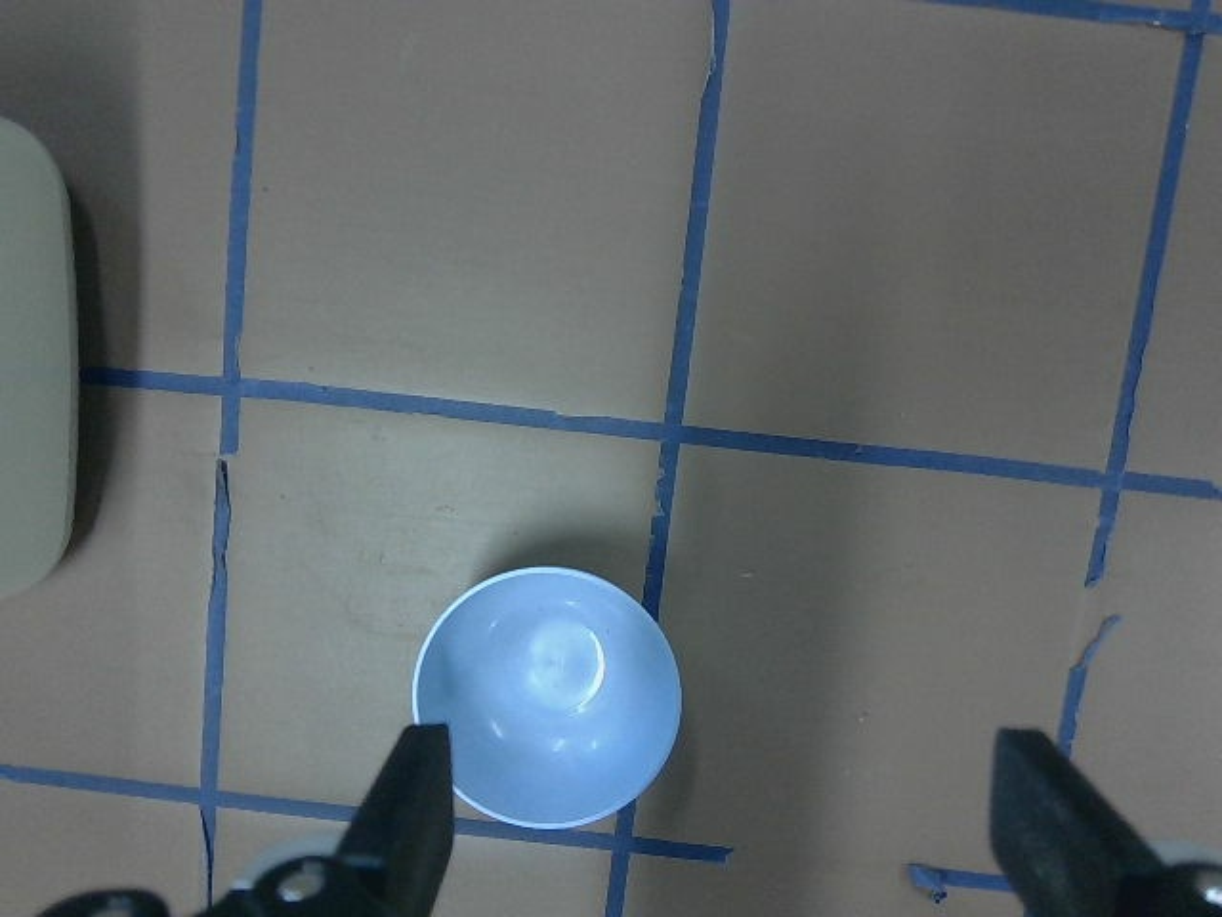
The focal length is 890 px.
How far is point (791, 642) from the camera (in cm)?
49.8
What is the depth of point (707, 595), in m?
0.497
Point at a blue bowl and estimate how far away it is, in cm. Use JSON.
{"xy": [548, 673], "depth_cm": 49.5}
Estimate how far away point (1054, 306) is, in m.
0.471
